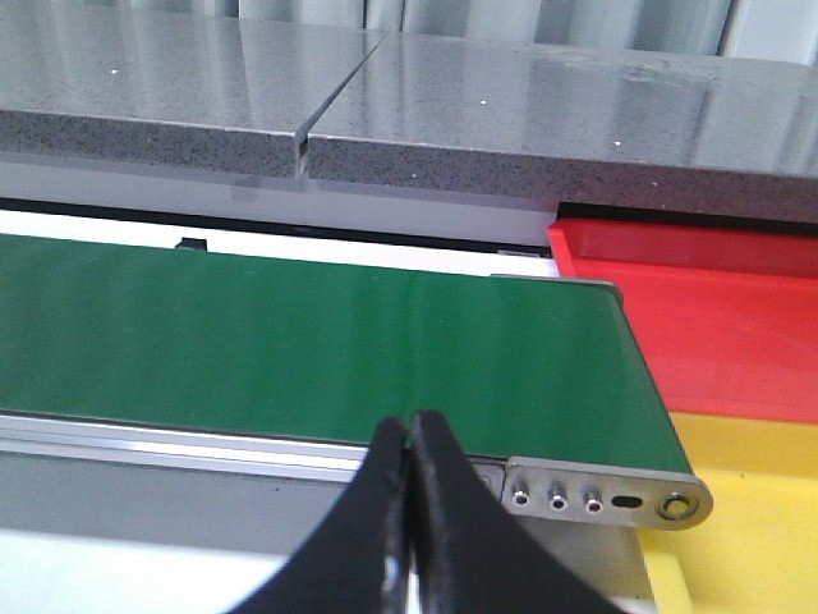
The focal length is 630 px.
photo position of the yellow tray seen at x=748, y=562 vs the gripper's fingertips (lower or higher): lower
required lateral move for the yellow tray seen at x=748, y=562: right
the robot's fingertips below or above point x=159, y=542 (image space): above
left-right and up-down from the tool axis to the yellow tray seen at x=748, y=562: 16 centimetres right / 15 centimetres down
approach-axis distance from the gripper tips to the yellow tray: 14 centimetres
